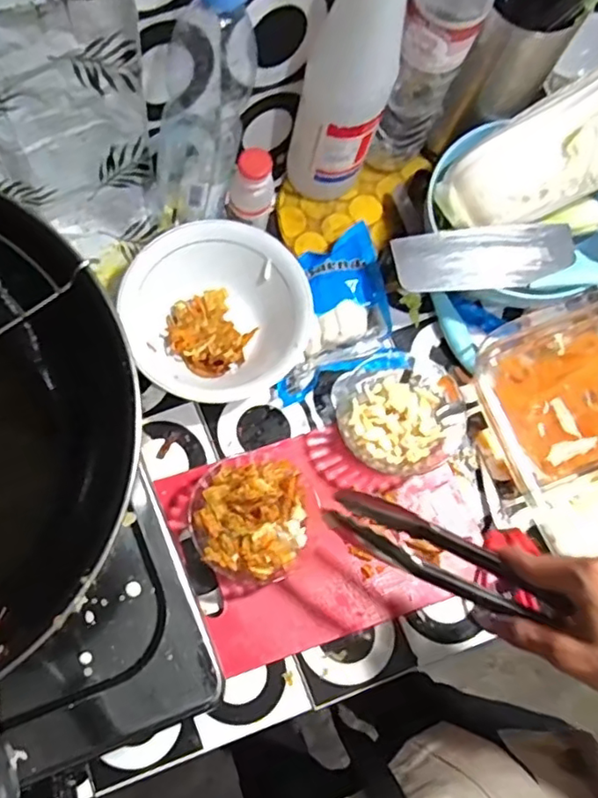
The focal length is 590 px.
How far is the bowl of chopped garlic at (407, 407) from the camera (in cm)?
53.6
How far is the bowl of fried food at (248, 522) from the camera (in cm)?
50.4
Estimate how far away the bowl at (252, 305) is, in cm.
54.5
